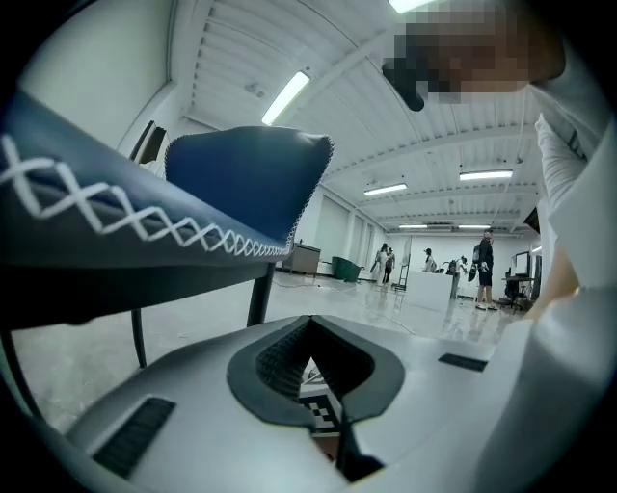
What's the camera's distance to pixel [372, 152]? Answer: The depth is 272.1 centimeters.
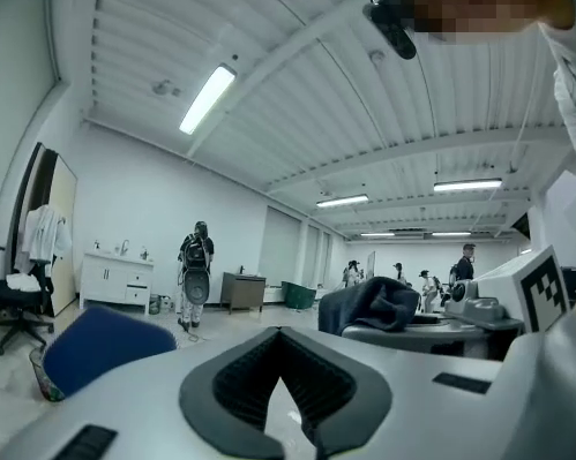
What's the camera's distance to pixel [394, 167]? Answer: The depth is 281.8 centimeters.
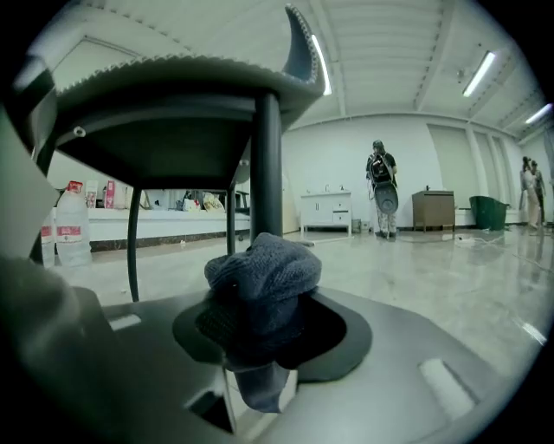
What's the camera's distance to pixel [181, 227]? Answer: The depth is 132.6 centimeters.
